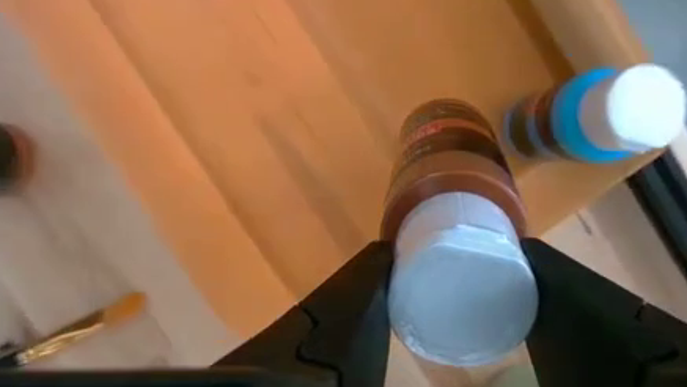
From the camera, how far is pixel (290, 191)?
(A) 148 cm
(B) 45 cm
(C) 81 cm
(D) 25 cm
D

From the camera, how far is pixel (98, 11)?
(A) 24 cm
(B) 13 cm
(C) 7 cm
A

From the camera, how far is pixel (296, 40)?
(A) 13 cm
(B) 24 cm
B

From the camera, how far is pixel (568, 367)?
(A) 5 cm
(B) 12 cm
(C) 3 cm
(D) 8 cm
D

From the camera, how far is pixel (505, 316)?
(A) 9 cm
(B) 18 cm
A

